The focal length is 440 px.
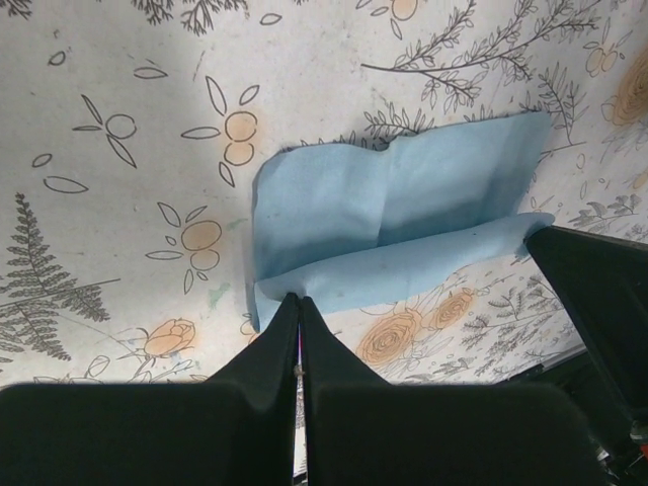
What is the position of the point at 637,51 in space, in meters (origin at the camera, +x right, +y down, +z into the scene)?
(0.133, -0.082, 0.190)

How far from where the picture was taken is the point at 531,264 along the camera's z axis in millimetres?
258

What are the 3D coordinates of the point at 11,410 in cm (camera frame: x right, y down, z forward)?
(-2.3, 1.3, 3.1)

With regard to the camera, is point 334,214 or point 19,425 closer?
point 19,425

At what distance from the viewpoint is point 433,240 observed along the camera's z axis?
7.26 inches

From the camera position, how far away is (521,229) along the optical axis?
0.641ft

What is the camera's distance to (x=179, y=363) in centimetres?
16.3

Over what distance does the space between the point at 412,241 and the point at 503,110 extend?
6.1cm

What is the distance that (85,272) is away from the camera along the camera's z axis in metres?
0.124

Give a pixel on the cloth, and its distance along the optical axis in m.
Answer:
[402, 197], 0.169 m

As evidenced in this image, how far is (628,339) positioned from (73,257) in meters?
0.202

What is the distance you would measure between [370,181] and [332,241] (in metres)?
0.026

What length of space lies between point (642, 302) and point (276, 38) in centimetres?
16.5

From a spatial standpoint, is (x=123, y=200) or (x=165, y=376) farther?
(x=165, y=376)

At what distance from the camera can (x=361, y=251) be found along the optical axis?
0.561 ft

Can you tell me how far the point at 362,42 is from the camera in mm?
126

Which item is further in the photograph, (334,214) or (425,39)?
(334,214)

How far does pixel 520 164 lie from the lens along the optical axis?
19.3 centimetres
